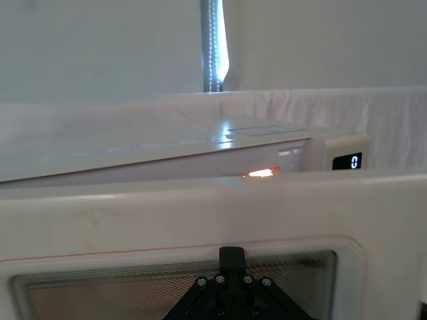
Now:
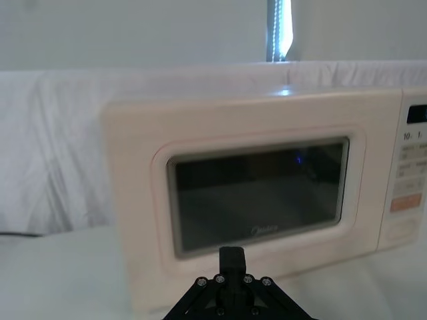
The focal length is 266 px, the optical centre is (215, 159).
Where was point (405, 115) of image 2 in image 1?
[329, 167]
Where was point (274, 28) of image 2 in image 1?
[210, 54]
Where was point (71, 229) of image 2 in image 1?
out of view
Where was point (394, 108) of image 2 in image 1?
[317, 161]
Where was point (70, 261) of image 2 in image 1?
out of view
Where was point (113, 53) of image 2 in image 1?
[22, 80]
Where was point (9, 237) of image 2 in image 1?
out of view
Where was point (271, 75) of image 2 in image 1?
[202, 108]
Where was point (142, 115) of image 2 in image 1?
out of view
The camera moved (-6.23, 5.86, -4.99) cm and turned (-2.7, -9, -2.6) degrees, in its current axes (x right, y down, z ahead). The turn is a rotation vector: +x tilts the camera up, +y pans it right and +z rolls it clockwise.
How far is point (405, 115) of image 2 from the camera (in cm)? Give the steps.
Match in image 1: (329, 167)
Lens distortion: small
With the camera's turn undone = (329, 167) rotated by (2.7, 9, 2.6) degrees = (382, 161)
Parallax in y = 161 − 115 = 46 px
Pixels from centre = 161 − 159 = 2 px
Depth = (focal length × move down − pixels from centre × move ahead) ÷ parallax = (266 × 5.86 − 2 × (-4.99)) ÷ 46 = (1558.76 − (-9.98)) ÷ 46 = 1568.74 ÷ 46 = 34.1 cm
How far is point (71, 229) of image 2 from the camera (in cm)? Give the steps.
Match in image 1: out of view, so can't triangulate
Depth ≈ 57.8 cm
